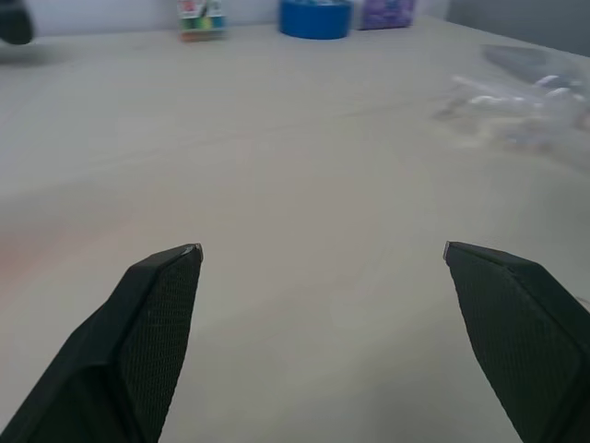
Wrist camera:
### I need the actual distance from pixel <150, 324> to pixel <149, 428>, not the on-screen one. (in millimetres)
19 mm

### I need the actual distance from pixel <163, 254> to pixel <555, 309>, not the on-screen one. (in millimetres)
82 mm

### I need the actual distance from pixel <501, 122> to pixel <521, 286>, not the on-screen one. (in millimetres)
324 mm

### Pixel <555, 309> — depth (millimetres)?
64 mm

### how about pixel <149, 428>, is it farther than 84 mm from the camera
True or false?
False

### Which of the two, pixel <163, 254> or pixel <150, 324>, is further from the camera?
Pixel <163, 254>

